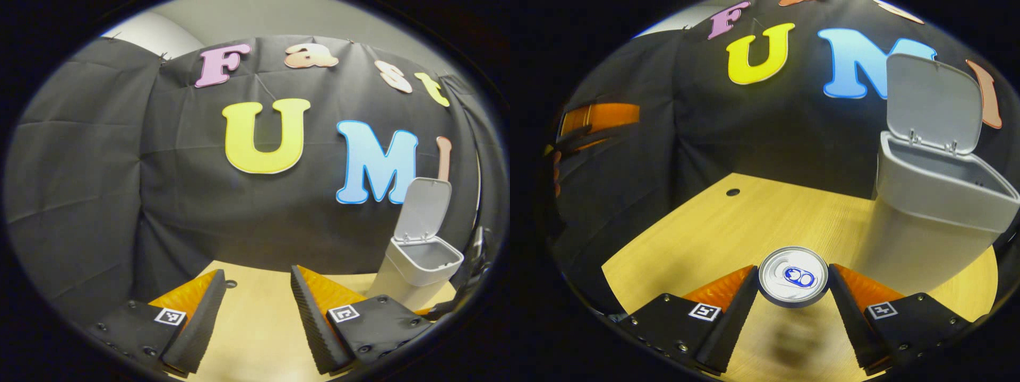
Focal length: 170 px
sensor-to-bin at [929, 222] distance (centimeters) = 10.0
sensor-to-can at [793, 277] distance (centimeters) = 11.8
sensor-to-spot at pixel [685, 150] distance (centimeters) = 76.3
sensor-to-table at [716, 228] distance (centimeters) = 47.4
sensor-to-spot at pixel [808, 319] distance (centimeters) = 20.9
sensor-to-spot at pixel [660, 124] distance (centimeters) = 63.0
